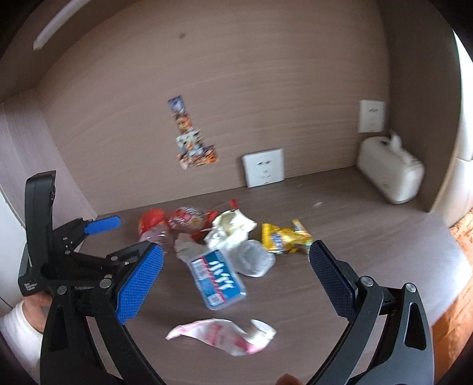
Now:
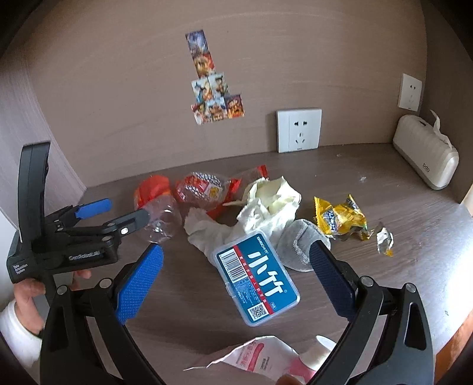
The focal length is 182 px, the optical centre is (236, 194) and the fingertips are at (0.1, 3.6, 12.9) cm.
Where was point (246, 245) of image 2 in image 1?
[209, 256]
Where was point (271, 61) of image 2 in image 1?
[236, 115]
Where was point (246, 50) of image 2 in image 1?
[215, 110]
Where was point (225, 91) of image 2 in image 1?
[202, 143]
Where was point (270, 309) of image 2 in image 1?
[224, 299]
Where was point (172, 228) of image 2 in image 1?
[166, 247]
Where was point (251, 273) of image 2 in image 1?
[211, 274]
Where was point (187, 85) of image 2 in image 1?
[173, 140]
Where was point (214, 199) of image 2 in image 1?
[195, 226]
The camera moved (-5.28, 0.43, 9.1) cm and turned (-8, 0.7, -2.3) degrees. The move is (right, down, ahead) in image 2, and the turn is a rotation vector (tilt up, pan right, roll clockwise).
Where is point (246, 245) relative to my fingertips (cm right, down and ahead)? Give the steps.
Match in image 1: (209, 256)
Lens distortion: small
Without the rotation = (209, 256) rotated by (8, -0.7, 2.3) degrees = (206, 228)
Shift in x = 206 − 246 = -40 px
Pixels from centre = 206 − 236 = -30 px
Depth = (focal length × move right − pixels from centre × move ahead) ÷ shift = (182 × (-5.28) − (-30) × 9.1) ÷ (-40) = (-960.96 − (-273)) ÷ (-40) = -687.96 ÷ (-40) = 17.2 cm
Right of the camera = (x − centre x) × depth ÷ focal length = (246 − 236) × 17.2 ÷ 182 = 0.9 cm
Down from the camera = (y − centre y) × depth ÷ focal length = (245 − 194) × 17.2 ÷ 182 = 4.8 cm
From the fingertips = (right, down, depth) − fingertips = (0.9, 4.8, 17.2) − (0.1, 3.6, 12.9) = (0.8, 1.2, 4.3) cm
Between the fingers? no
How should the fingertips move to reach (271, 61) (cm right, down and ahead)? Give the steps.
Match in image 1: (236, 115)
Lens distortion: too large to triangulate
Depth by eye ≈ 21.9 cm
Right of the camera ≈ 5.4 cm
Down from the camera ≈ -20.4 cm
From the fingertips = (right, down, depth) − fingertips = (5.4, -20.4, 21.9) − (0.1, 3.6, 12.9) = (5.3, -24.0, 9.0) cm
Between the fingers? no
